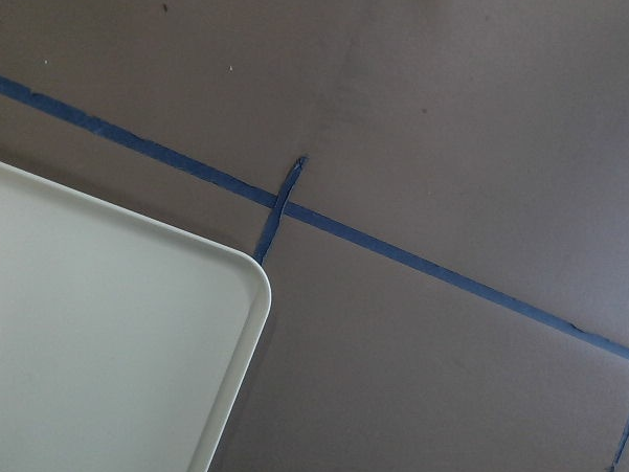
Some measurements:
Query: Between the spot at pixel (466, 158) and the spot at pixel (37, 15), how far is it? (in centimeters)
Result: 31.2
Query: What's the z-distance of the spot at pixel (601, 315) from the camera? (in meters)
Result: 0.445
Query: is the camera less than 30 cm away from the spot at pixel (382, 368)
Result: No
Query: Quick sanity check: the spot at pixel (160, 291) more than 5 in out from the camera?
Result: Yes
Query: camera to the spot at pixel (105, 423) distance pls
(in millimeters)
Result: 316
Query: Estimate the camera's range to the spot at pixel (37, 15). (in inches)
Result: 11.6
